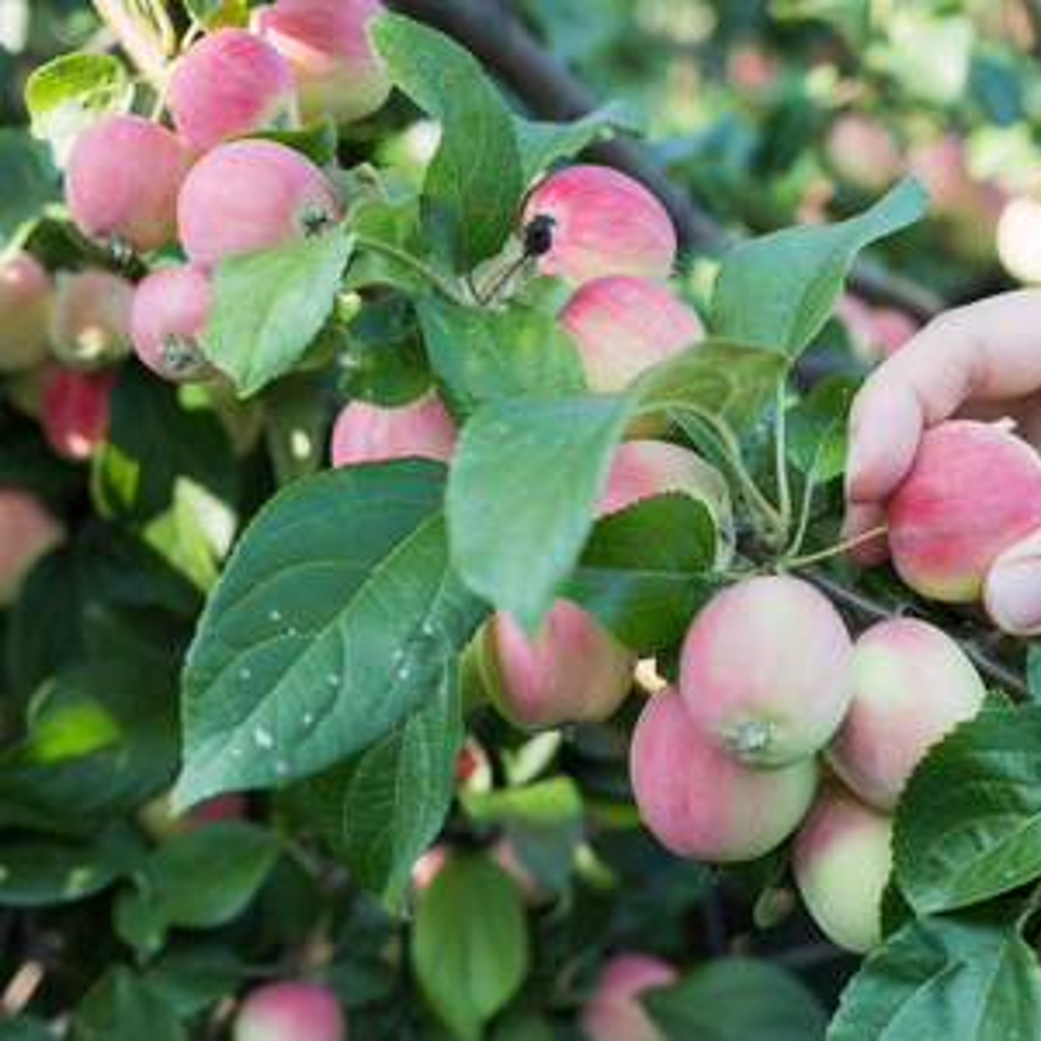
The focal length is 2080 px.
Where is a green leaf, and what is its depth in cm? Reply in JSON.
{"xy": [324, 629], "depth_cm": 44.8}
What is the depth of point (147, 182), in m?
0.525
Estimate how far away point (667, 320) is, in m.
0.494
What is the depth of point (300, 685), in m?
0.439
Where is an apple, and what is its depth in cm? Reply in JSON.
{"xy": [709, 789], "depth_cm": 47.1}
